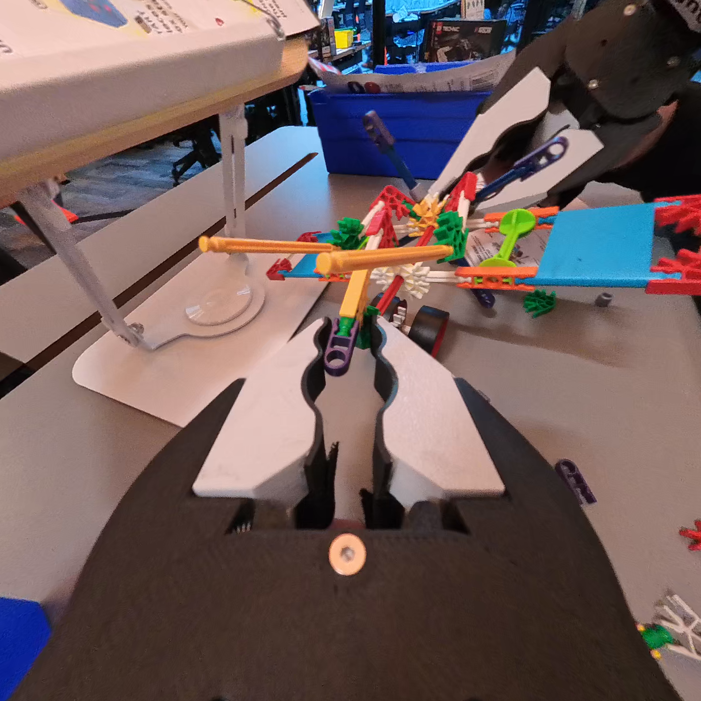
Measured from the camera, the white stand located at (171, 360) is 0.246 m away.
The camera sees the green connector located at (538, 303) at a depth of 0.256 m.
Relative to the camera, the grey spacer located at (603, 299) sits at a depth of 0.250 m.
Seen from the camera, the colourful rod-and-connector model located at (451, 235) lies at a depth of 0.159 m.
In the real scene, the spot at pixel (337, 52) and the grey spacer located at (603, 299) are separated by 3.537 m, point to point.
